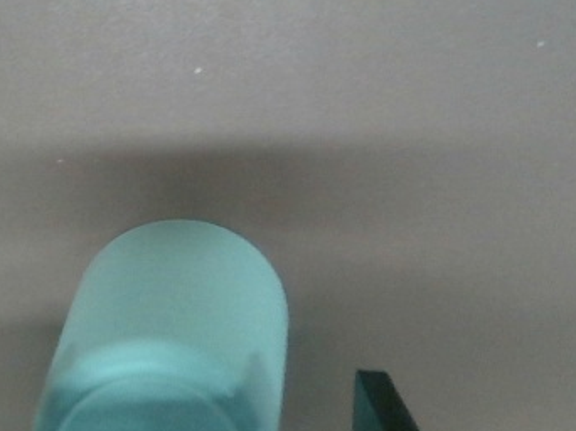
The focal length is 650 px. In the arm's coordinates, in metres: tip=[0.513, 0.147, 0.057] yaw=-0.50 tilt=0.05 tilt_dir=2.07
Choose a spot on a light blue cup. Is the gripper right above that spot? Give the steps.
Light blue cup: at (157, 423)
Going straight down, the gripper lands at: (168, 386)
Gap right in the picture ≈ 0.001 m
Gap up in the picture ≈ 0.003 m
Picture right, in the arm's axes = (cos(yaw), sin(yaw)) = (cos(-0.50), sin(-0.50)) = (0.878, -0.479)
Picture up, in the arm's axes = (-sin(yaw), cos(yaw)) = (0.479, 0.878)
Move = gap right × picture right + gap up × picture up = 0.001 × (0.878, -0.479) + 0.003 × (0.479, 0.878) = (0.002, 0.002) m
Target = tip + move = (0.513, 0.147) + (0.002, 0.002) = (0.515, 0.149) m
Distance to move = √(0.002² + 0.002²) = 0.003 m
Lined up (within 0.02 m)? 0.003 < 0.02, so yes
